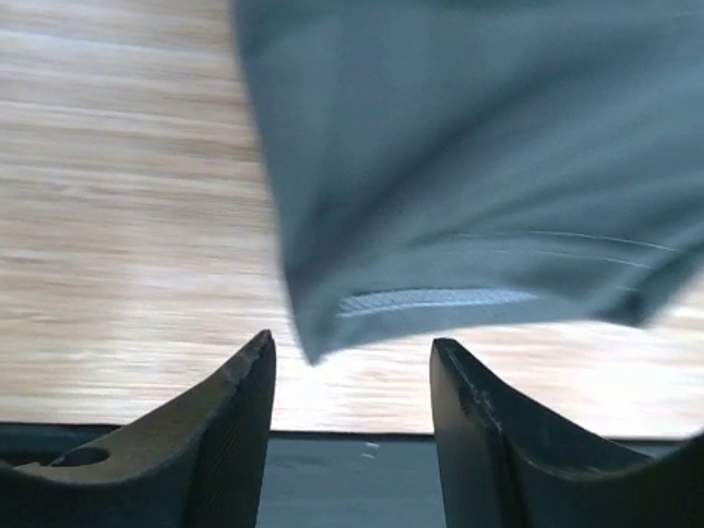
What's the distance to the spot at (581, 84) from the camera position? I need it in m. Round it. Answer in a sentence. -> The z-distance from the camera to the spot at (581, 84) is 0.16 meters.
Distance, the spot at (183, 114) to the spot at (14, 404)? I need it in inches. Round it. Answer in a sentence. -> The Euclidean distance from the spot at (183, 114) to the spot at (14, 404) measures 5 inches.
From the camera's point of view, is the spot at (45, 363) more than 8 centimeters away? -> Yes.
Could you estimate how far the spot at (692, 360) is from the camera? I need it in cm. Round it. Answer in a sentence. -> Looking through the camera, the spot at (692, 360) is about 22 centimeters away.
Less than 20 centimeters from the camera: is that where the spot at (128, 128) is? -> Yes.
